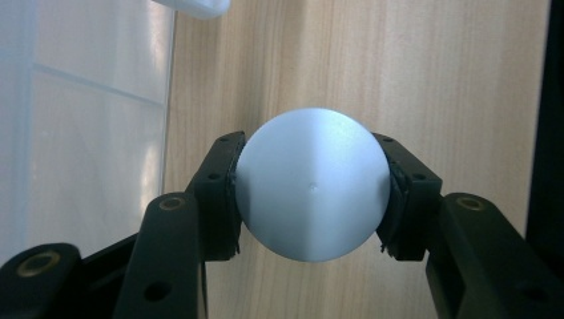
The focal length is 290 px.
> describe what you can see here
a black two-fingered gripper has a round pale grey object between its jaws above a light wood-look surface, with a clear plastic container on the left.
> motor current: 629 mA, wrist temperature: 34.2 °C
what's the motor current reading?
629 mA
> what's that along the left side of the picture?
a clear plastic container
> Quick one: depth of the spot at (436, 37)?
15.0 cm.
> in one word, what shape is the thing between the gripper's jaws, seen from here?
round
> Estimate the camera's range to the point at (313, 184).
8.4 cm.
